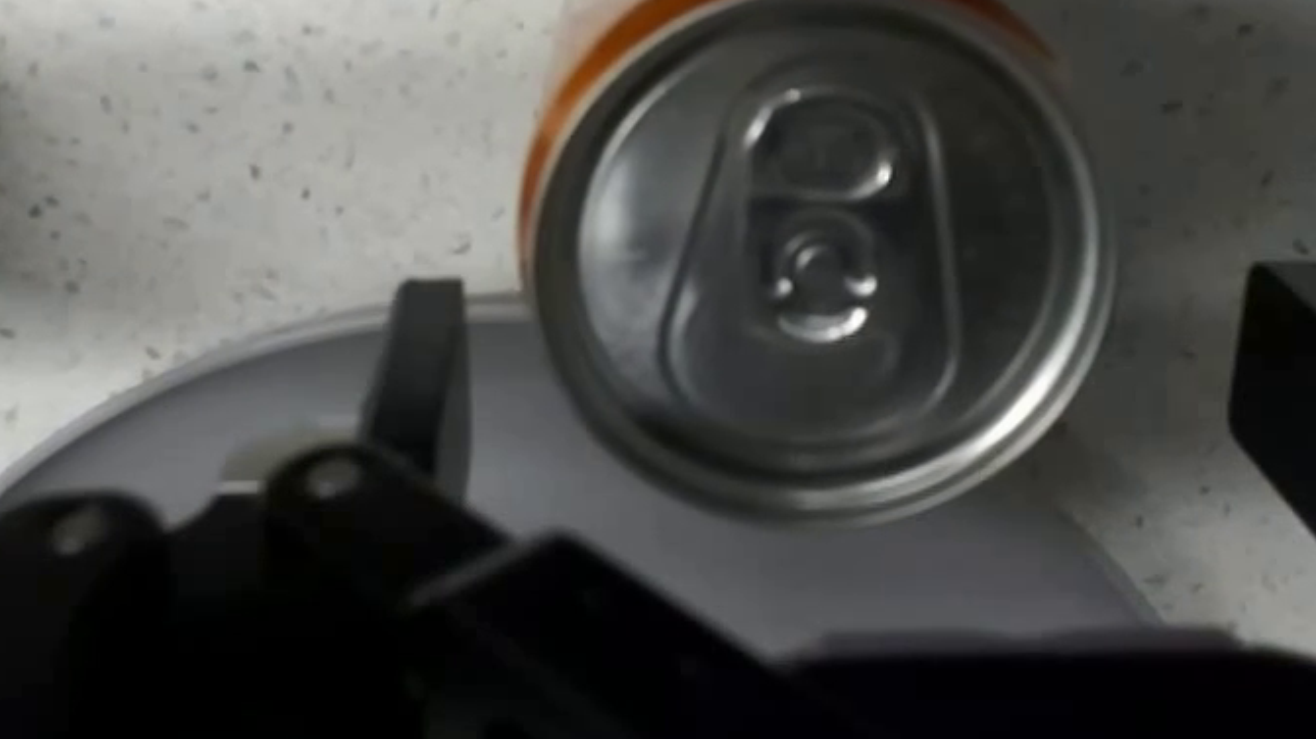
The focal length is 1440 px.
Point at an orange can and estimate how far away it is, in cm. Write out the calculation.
Position in the image: (810, 198)
Edges: (535, 127), (1113, 265)
Span in the image = sqrt((1113 - 535)^2 + (265 - 127)^2) = 594 px
Real span: about 5.5 cm
Depth = focal length * real span / span in the image = 1440 * 5.5 / 594 = 13.3 cm
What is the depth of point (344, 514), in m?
0.112
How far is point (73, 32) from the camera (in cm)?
23.7
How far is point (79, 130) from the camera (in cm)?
24.3
